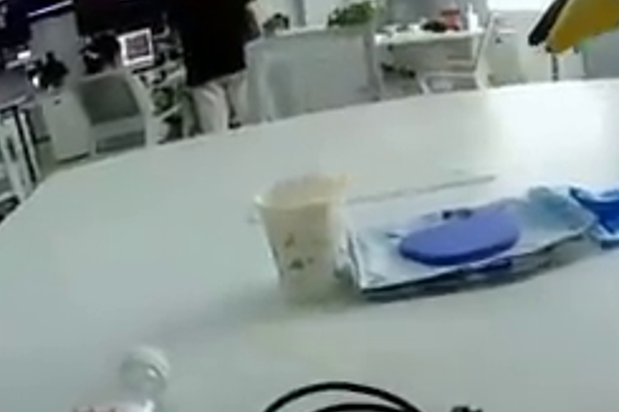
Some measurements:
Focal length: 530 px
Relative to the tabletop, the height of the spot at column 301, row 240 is 5.5 centimeters.
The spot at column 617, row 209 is 1.5 centimeters above the tabletop.
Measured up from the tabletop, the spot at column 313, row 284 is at 1.6 centimeters.
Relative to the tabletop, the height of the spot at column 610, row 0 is 21.1 centimeters.
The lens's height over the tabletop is 21.0 centimeters.
